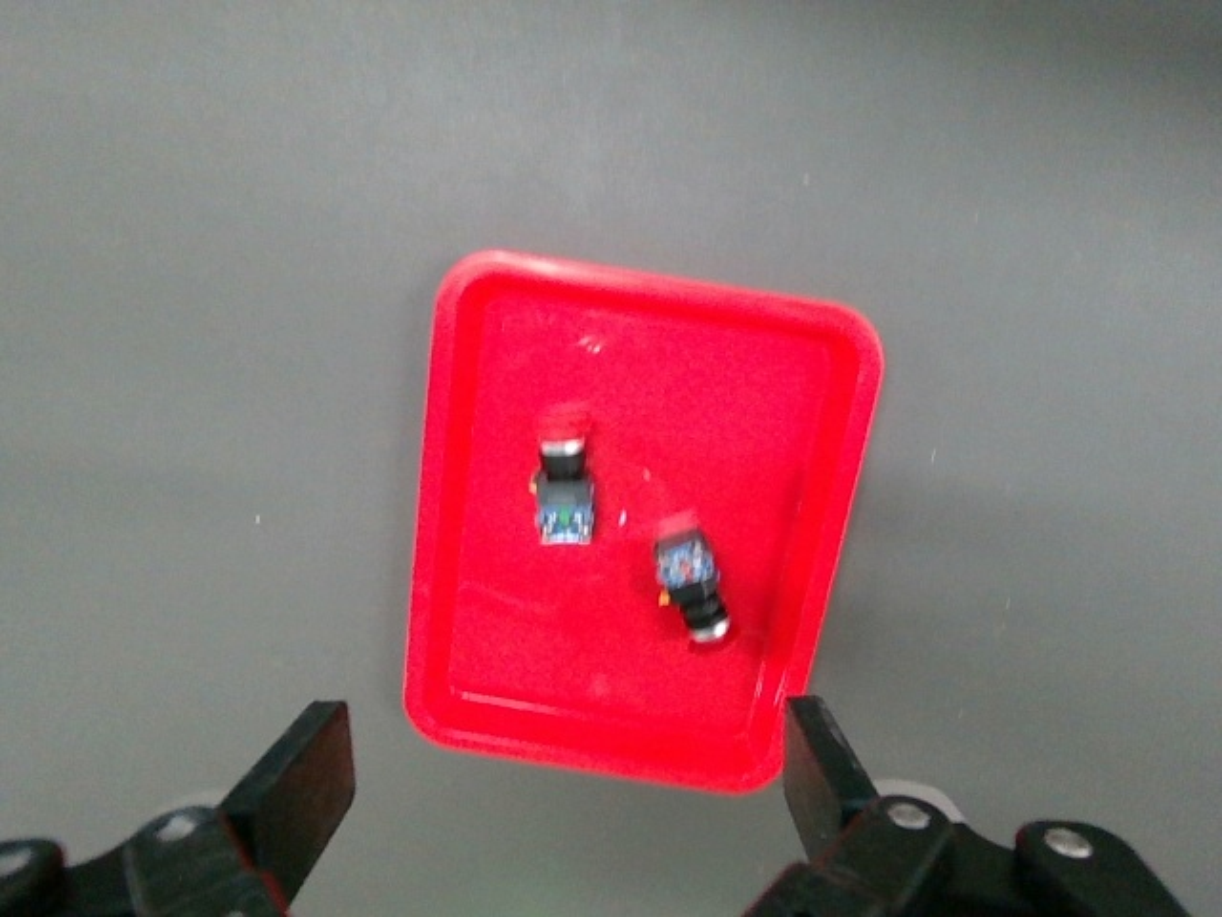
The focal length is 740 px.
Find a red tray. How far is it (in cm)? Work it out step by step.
Position in the image: (631, 365)
Edge pixels: (590, 771), (668, 278)
Apparent size = √((668 − 590)² + (771 − 278)²) = 499 px
Actual size ≈ 33.1 cm
Distance from the camera = focal length × actual size / apparent size = 740 × 33.1 / 499 = 49.1 cm
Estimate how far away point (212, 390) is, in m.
0.48
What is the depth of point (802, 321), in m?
0.44
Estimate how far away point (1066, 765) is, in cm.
51.7
